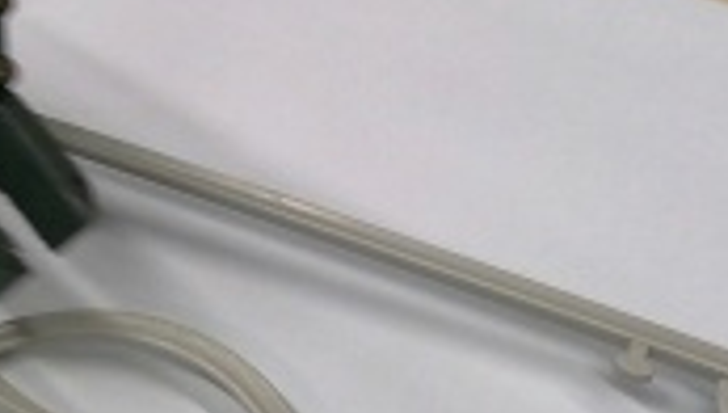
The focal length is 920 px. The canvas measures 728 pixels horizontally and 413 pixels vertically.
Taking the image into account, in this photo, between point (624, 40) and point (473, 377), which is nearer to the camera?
point (473, 377)

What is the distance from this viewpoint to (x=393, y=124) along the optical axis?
14.09 inches

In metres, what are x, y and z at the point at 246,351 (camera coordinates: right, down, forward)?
(-0.035, 0.043, 0.273)

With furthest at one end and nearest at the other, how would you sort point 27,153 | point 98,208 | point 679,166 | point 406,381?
point 679,166 → point 98,208 → point 406,381 → point 27,153

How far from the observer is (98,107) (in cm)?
36.0

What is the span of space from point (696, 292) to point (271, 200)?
13.6cm

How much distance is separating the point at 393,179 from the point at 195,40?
12.5cm

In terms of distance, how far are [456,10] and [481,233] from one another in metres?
0.145

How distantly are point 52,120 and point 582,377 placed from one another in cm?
21.1

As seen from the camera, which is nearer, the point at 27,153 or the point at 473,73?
the point at 27,153

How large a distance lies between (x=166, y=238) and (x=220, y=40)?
126 millimetres

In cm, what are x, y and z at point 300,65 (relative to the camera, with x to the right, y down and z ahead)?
(-2.7, -6.0, 38.6)

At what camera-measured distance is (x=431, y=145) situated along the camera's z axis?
34.8 cm

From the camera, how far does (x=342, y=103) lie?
0.368m

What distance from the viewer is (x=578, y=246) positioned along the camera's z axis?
312 mm

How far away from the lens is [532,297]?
0.290m

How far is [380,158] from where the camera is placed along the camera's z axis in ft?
1.120

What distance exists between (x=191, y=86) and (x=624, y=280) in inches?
7.20

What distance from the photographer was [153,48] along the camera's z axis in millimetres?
395

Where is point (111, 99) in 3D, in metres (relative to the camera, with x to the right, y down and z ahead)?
(-0.104, -0.044, 0.365)

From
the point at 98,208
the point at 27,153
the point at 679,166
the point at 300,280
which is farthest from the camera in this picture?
the point at 679,166

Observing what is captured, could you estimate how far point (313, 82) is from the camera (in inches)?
14.87

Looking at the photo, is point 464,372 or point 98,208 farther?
point 98,208
